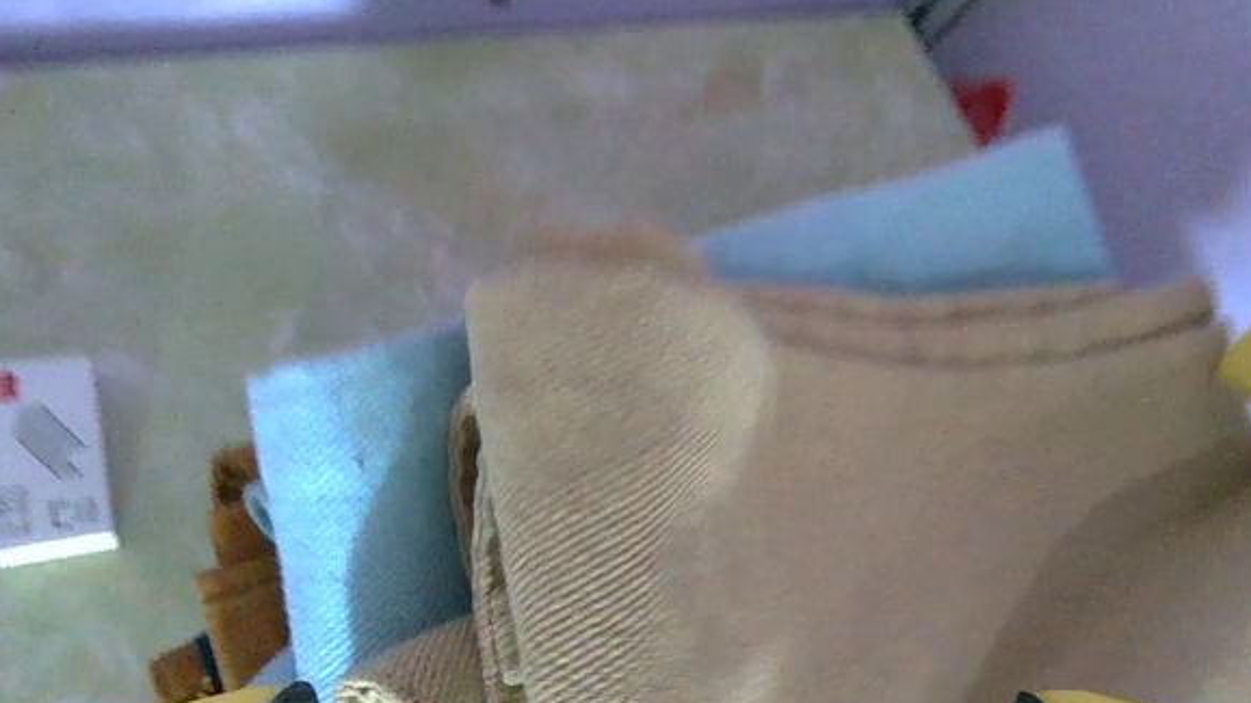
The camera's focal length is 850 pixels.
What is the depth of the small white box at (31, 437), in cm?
23.5
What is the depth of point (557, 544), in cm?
12.8
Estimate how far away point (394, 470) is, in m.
0.137
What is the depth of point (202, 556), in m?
0.251
